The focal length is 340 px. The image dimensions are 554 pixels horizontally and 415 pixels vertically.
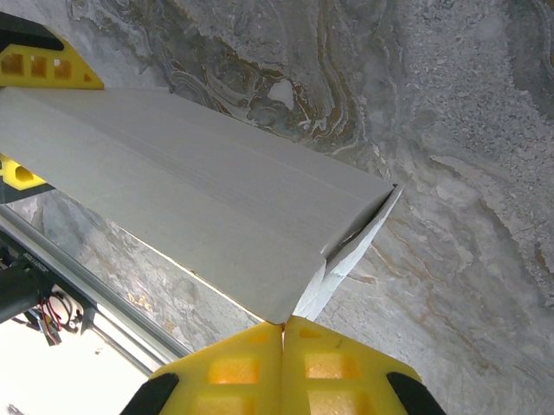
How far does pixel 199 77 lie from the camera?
0.27 meters

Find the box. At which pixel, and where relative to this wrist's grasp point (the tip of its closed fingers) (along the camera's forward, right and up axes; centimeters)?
(199, 199), offset (3.0, -3.0, 3.9)

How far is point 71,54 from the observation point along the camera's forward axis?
18.3cm

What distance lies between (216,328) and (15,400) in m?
0.59

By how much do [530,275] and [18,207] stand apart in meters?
0.55

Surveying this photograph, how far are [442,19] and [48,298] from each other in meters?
0.53

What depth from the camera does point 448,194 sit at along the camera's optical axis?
21.5 cm

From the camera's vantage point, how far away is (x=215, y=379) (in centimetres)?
6.8

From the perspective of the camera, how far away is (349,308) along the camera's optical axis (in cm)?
27.1

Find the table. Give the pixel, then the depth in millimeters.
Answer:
(450, 130), 204 millimeters

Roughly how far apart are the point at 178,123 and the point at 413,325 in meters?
0.22

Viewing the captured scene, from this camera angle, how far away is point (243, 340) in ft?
0.26

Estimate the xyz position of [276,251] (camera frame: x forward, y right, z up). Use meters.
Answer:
(0.108, -0.001, -0.014)

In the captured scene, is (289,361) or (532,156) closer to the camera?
(289,361)

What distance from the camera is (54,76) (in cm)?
17.9

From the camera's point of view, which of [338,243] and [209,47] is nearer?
[338,243]

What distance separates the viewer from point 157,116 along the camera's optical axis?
0.18 metres

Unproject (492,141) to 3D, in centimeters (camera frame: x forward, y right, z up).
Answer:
(19.6, 12.6, 3.9)

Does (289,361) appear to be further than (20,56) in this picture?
No
